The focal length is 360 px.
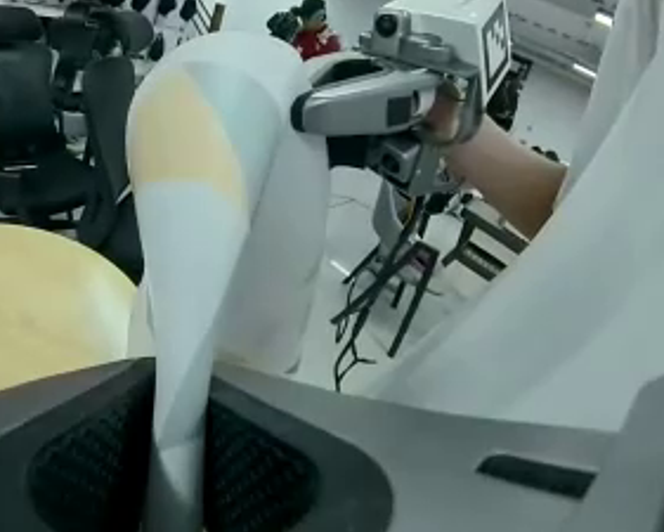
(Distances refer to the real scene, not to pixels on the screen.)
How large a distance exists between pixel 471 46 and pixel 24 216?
4.001 feet

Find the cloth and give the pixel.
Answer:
(220,199)

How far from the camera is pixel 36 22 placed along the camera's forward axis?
37.17 inches

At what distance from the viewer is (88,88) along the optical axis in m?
0.675

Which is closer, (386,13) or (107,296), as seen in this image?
(386,13)

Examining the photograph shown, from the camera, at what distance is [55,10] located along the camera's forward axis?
1.561 metres

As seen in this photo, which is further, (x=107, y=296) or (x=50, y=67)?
(x=50, y=67)

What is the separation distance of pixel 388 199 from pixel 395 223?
12.5cm

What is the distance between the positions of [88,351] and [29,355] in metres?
0.090

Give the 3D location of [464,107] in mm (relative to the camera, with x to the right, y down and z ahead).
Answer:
(98, -103, 248)

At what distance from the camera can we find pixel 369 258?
242.6 centimetres

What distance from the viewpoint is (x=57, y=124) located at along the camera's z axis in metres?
1.242

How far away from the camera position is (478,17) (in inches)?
8.47

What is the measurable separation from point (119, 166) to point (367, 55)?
0.958 metres

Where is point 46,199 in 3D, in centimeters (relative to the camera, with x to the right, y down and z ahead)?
(-97.6, -19.9, 95.4)

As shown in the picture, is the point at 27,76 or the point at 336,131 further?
the point at 27,76

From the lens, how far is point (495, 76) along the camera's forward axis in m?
0.257

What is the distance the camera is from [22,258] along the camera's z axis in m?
0.473
